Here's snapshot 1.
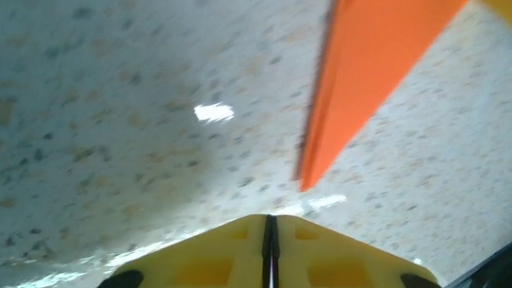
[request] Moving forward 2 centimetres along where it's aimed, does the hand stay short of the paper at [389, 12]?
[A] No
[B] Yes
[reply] [B]
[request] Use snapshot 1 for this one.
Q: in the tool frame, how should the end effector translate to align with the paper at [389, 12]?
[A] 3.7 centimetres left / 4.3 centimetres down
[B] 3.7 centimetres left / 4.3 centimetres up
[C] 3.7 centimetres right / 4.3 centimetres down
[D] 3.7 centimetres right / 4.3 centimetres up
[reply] [D]
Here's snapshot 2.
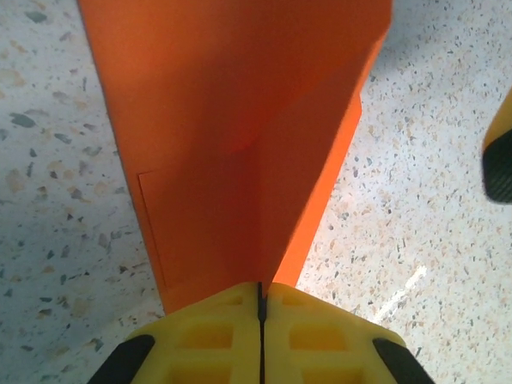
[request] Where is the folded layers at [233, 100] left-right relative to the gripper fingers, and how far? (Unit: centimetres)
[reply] 1.0 centimetres left
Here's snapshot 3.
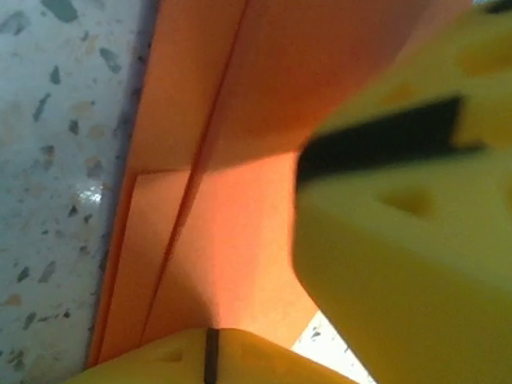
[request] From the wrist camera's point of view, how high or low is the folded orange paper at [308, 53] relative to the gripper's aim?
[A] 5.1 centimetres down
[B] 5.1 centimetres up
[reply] [B]
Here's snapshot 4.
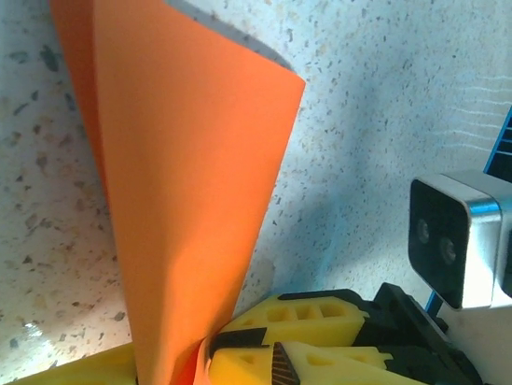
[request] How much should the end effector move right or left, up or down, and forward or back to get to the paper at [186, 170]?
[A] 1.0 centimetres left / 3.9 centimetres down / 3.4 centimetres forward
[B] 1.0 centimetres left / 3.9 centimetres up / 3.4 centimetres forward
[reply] [B]
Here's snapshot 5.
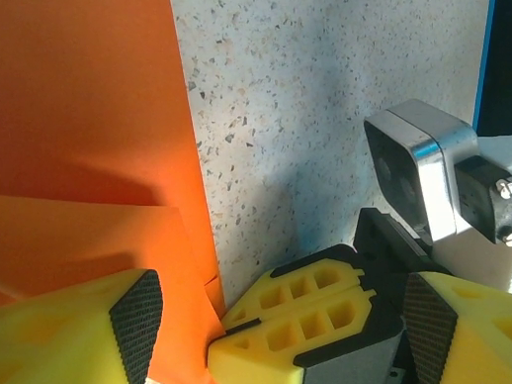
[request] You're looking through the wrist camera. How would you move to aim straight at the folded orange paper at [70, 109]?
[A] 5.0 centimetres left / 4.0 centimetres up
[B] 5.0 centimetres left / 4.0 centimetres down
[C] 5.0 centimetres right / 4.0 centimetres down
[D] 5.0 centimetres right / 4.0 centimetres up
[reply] [A]
